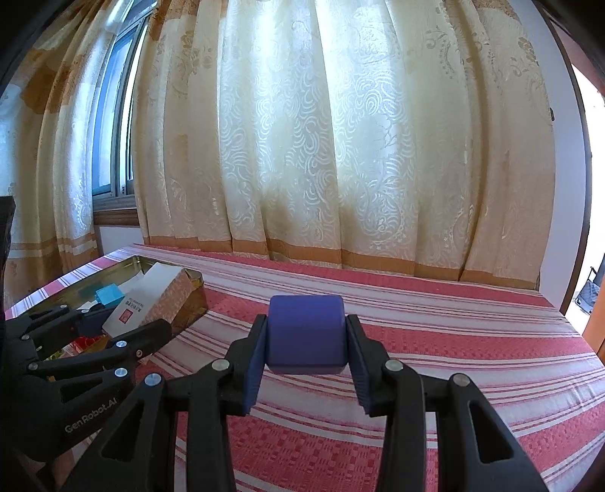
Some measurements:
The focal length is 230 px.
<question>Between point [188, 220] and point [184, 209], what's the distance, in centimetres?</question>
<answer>~3.0 cm</answer>
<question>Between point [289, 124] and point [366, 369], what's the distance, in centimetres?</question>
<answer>~43.1 cm</answer>
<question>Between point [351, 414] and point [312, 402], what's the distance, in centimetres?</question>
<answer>~3.7 cm</answer>
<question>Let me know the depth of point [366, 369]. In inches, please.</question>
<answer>~3.0 in</answer>
